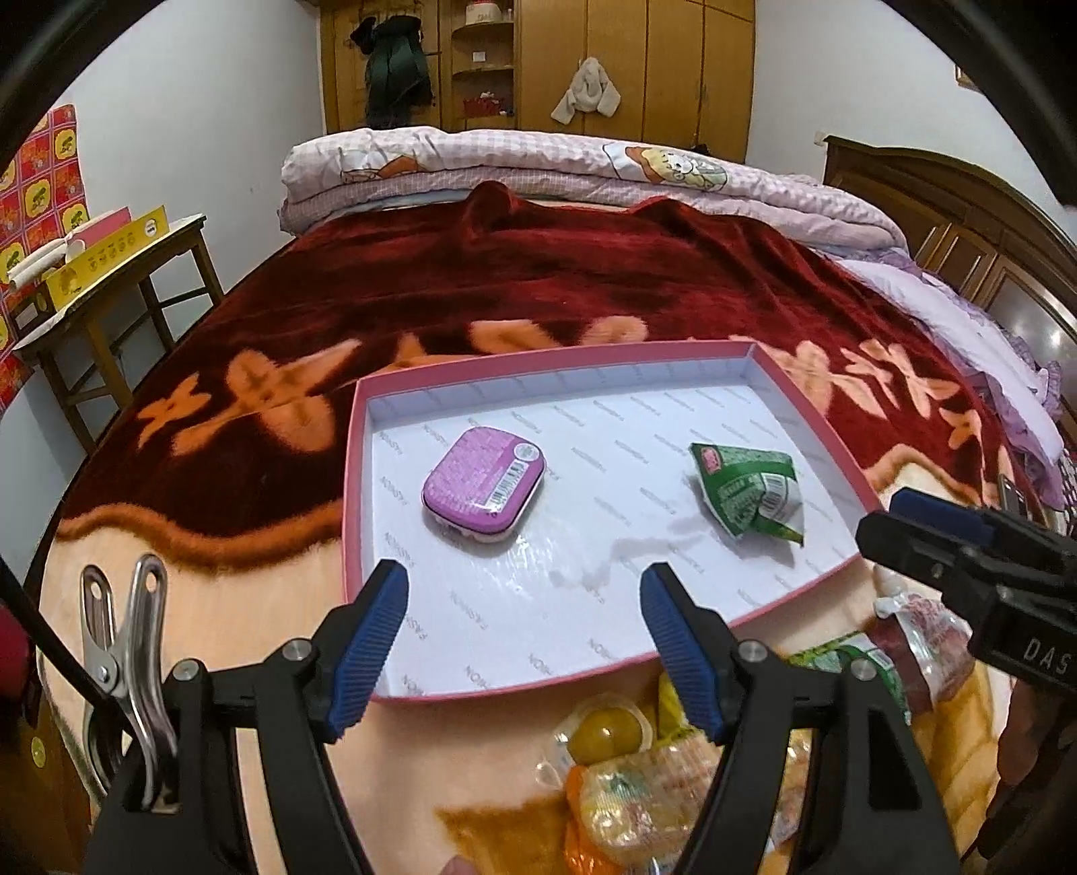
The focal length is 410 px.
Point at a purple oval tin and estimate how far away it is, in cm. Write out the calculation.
Position in the image: (480, 490)
Edges: (444, 457), (526, 505)
Size in pixels = sqrt((526 - 444)^2 + (505 - 457)^2) = 95 px
Real size: about 4.7 cm
Depth = focal length * real size / size in pixels = 410 * 4.7 / 95 = 20.3 cm
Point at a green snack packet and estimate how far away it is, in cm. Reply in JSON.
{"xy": [749, 487], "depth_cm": 17.7}
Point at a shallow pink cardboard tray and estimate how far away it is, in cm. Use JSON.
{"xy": [544, 606], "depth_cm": 17.2}
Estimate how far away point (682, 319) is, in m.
0.357
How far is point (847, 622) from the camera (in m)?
0.160
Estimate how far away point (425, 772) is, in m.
0.124
